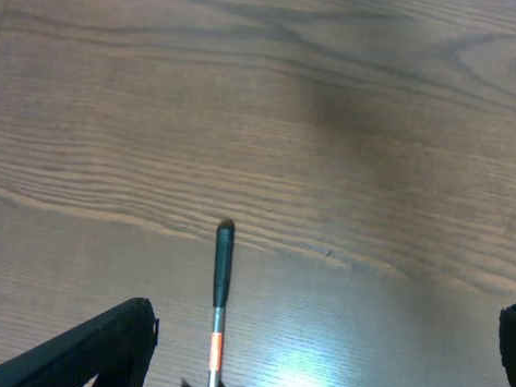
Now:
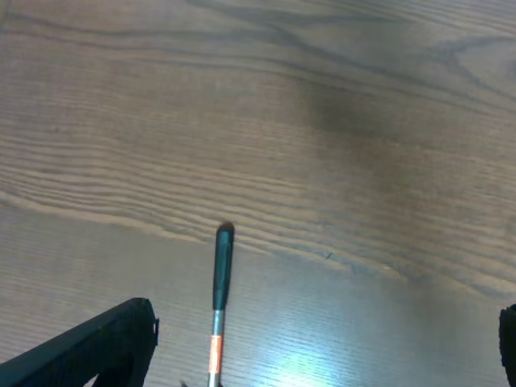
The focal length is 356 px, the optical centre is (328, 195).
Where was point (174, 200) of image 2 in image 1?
[174, 197]
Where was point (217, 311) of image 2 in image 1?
[218, 308]
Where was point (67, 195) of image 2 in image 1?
[67, 192]
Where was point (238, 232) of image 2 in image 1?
[238, 230]
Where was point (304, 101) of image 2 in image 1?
[305, 99]
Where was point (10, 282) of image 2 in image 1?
[10, 280]
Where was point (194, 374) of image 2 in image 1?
[195, 371]
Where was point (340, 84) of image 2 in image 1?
[341, 81]
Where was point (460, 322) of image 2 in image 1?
[461, 319]
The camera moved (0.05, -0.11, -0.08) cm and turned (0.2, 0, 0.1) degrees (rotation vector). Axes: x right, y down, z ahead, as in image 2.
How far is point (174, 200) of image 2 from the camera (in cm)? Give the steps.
Same point in image 1: (174, 197)
Lens distortion: small
With the camera's turn undone = (174, 197) rotated by (-0.2, 0, -0.1) degrees = (174, 199)
Disparity in y = 199 - 200 = -1 px, too small to triangulate
Depth ≈ 38.2 cm
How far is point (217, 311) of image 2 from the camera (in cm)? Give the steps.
Same point in image 1: (218, 308)
Lens distortion: small
With the camera's turn undone = (218, 308) rotated by (-0.2, 0, -0.1) degrees = (218, 310)
Disparity in x = 218 - 217 = 1 px, too small to triangulate
Depth ≈ 35.5 cm
